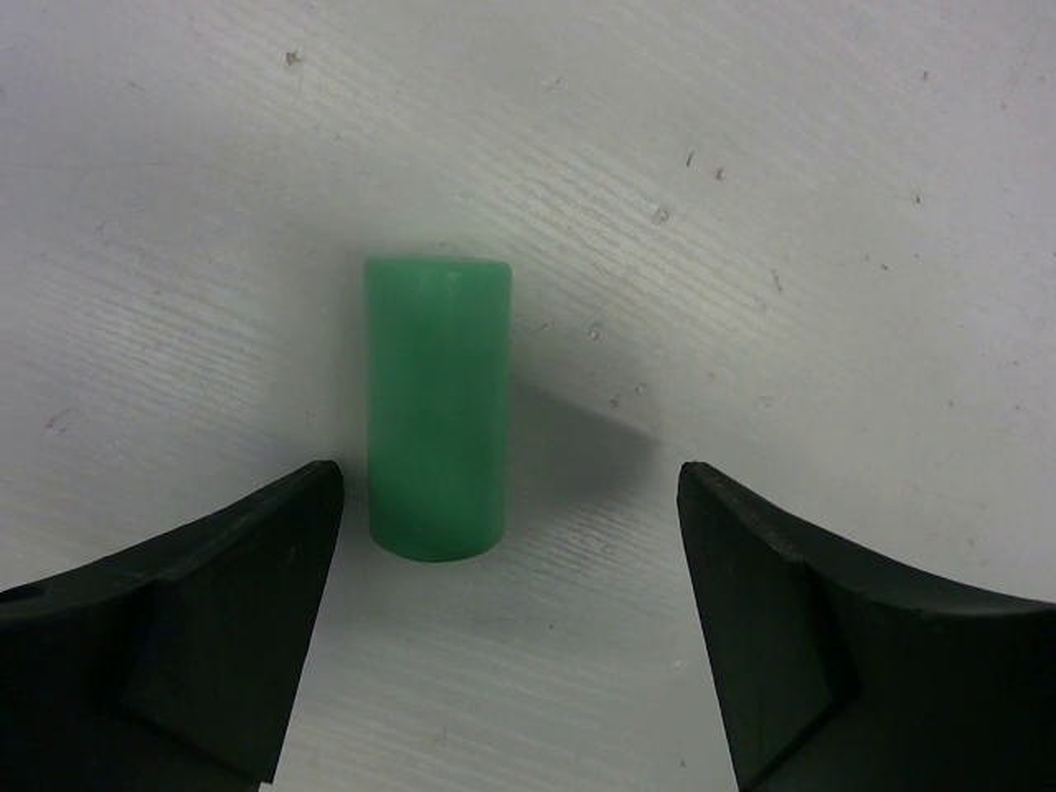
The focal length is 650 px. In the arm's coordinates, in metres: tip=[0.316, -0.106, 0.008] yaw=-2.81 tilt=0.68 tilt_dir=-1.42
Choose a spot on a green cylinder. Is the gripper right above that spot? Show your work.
Green cylinder: at (438, 408)
Spot straight below the gripper: (503, 507)
Gap right in the picture ~ -0.015 m
Gap up in the picture ~ 0.025 m
Picture right, in the arm's axes = (cos(yaw), sin(yaw)) = (cos(-2.81), sin(-2.81)) = (-0.946, -0.326)
Picture up, in the arm's axes = (-sin(yaw), cos(yaw)) = (0.326, -0.946)
Move = gap right * picture right + gap up * picture up = -0.015 * (-0.946, -0.326) + 0.025 * (0.326, -0.946) = (0.022, -0.019) m
Goal = tip + move = (0.316, -0.106) + (0.022, -0.019) = (0.338, -0.125) m
Length of the move = sqrt(0.022**2 + (-0.019)**2) = 0.029 m
Lined up (within 0.02 m)? 0.029 >= 0.02, so no
